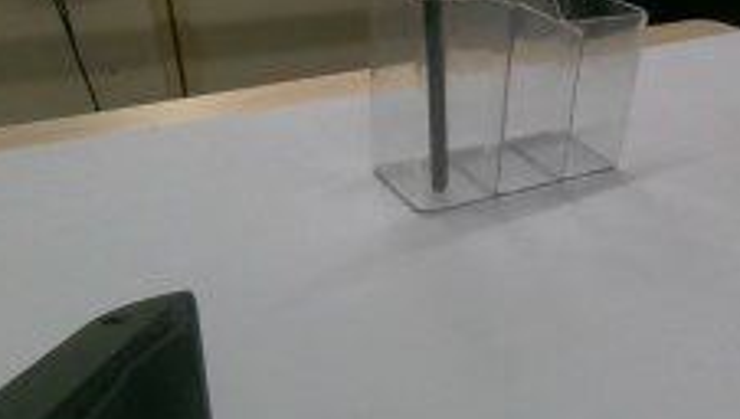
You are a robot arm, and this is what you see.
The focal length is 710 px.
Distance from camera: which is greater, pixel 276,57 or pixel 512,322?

pixel 276,57

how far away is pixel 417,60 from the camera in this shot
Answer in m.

0.306 m

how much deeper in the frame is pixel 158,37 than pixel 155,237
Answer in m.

1.136 m

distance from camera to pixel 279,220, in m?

0.336 m

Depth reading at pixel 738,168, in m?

0.382 m

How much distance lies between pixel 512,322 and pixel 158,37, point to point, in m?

1.331 m

